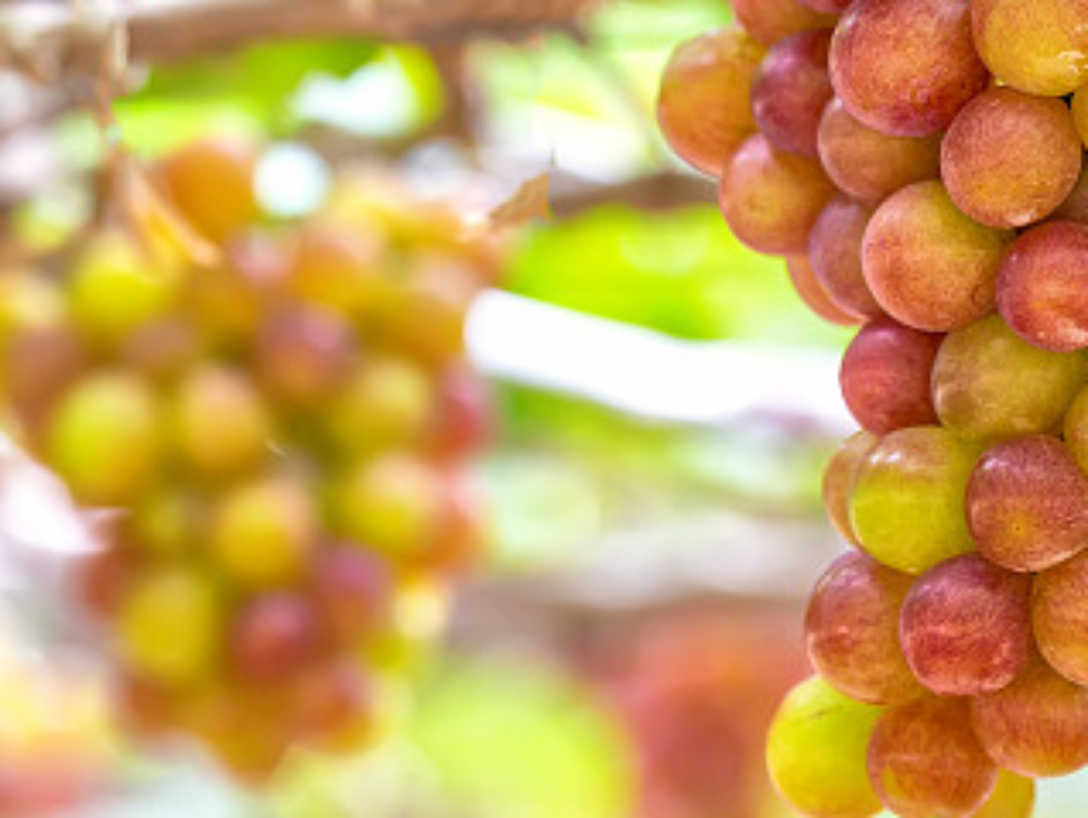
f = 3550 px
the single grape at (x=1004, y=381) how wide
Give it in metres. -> About 0.019 metres.
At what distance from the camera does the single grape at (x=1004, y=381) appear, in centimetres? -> About 44.8 centimetres.
